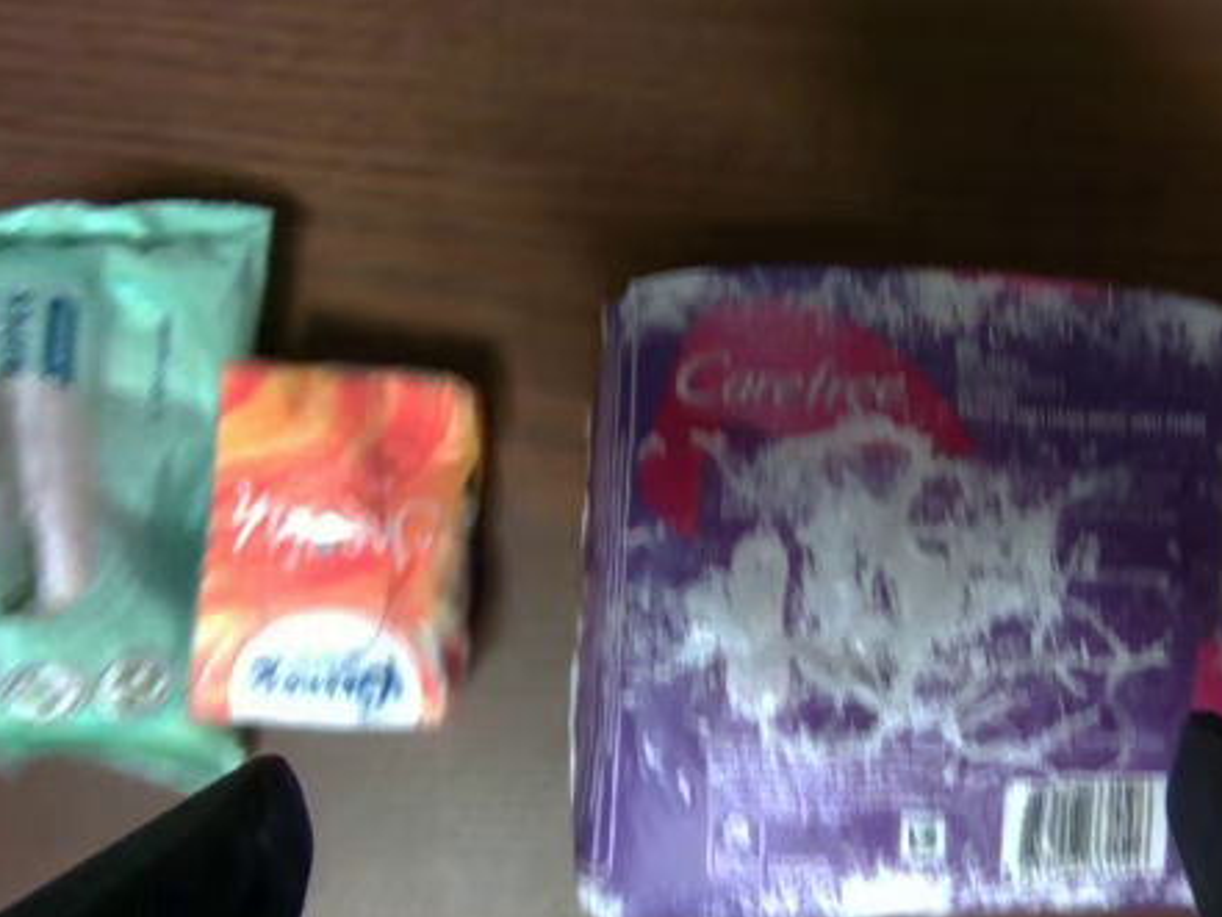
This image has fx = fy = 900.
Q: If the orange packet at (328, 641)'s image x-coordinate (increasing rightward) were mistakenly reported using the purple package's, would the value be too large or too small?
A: too large
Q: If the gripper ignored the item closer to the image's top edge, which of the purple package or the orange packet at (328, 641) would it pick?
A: the orange packet
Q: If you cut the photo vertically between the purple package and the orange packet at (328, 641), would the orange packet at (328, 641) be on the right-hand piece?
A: no
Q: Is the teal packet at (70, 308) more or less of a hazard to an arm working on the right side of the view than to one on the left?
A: less
